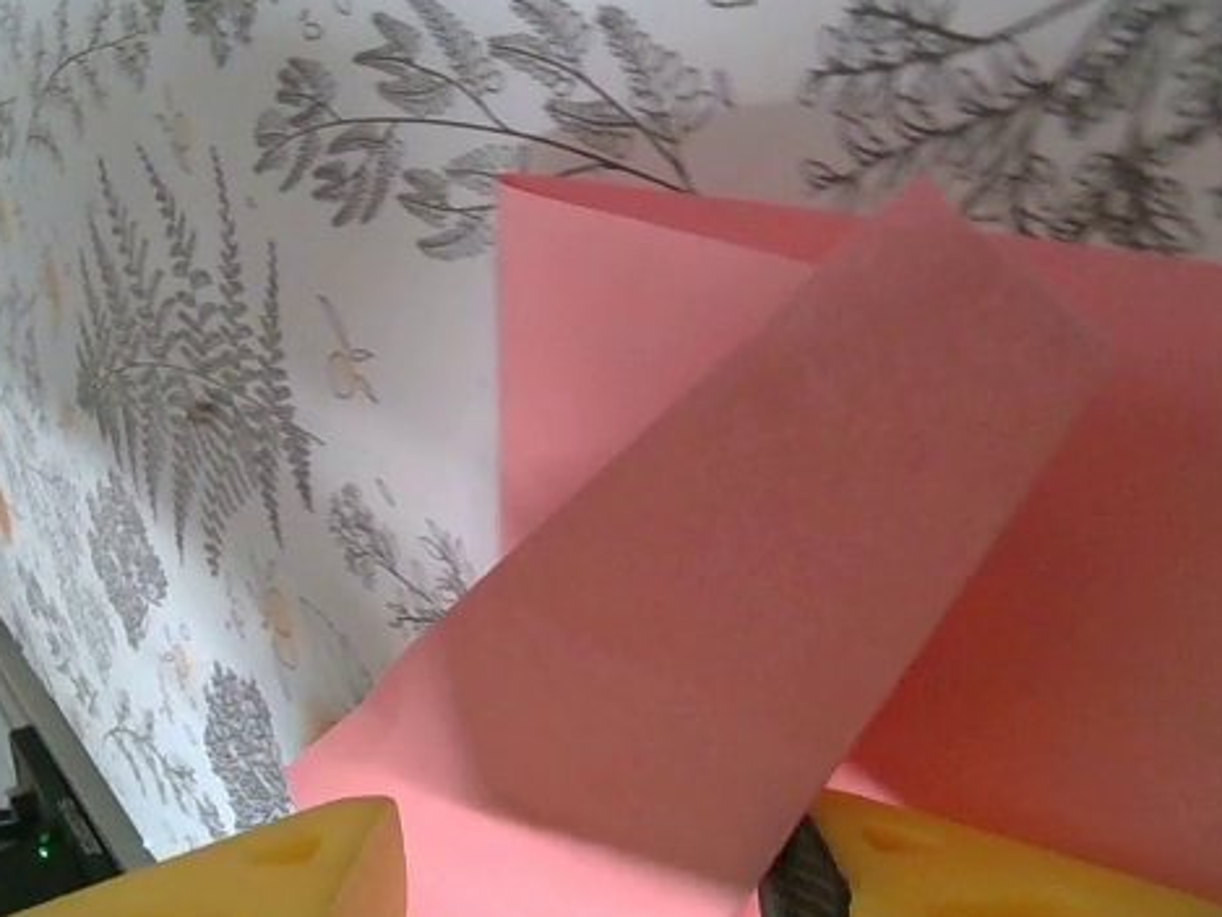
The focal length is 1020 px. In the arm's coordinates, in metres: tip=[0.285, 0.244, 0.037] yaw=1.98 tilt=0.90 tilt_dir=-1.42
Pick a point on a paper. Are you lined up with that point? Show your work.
Paper: pixel (832, 608)
Going straight down, the gripper lands at: (591, 837)
Error right in the image ≈ 0.017 m
Error up in the image ≈ 0.023 m
Image right, in the arm's axes = (cos(yaw), sin(yaw)) = (cos(1.98), sin(1.98)) = (-0.398, 0.917)
Image up, in the arm's axes = (-sin(yaw), cos(yaw)) = (-0.917, -0.398)
Move = error right × image right + error up × image up = 0.017 × (-0.398, 0.917) + 0.023 × (-0.917, -0.398) = (-0.028, 0.006) m
Target = tip + move = (0.285, 0.244) + (-0.028, 0.006) = (0.257, 0.250) m
Length of the move = √((-0.028)² + 0.006²) = 0.029 m
Lined up (within 0.02 m)? 0.029 ≥ 0.02, so no
